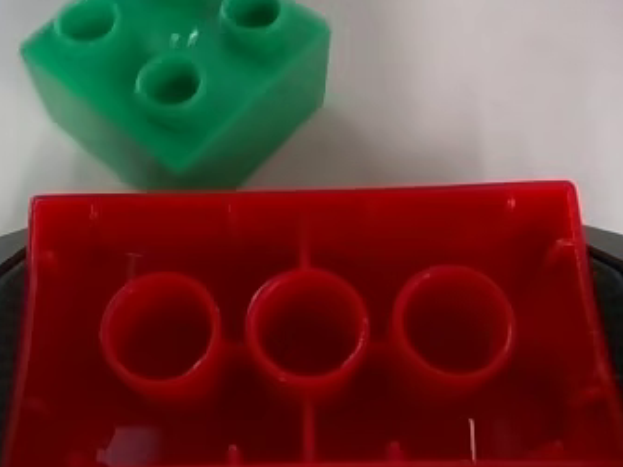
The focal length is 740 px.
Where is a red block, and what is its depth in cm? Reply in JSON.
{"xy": [404, 335], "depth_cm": 7.1}
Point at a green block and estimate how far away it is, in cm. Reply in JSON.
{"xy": [181, 69], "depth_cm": 10.3}
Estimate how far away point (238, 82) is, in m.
0.10
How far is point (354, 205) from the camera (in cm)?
7.8
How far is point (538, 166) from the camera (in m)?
0.12
